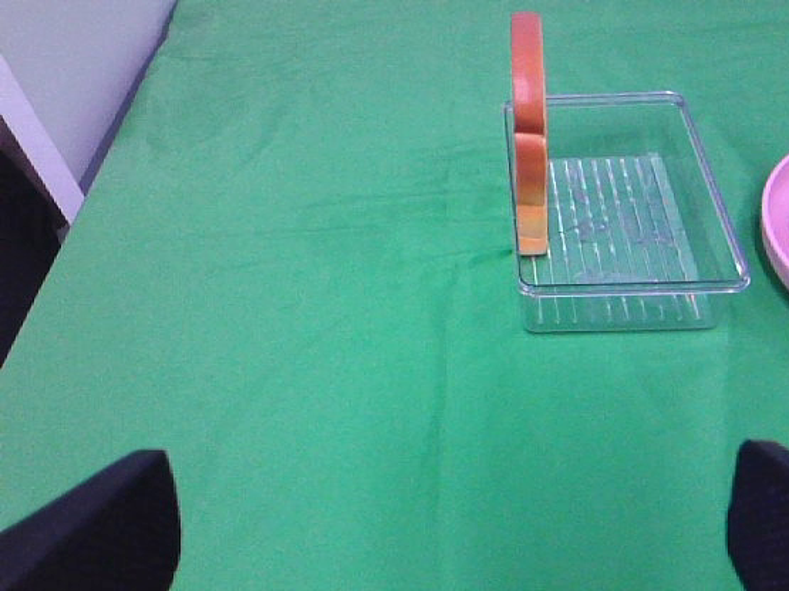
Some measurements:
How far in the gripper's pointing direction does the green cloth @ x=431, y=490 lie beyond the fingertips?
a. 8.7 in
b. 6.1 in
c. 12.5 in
a.
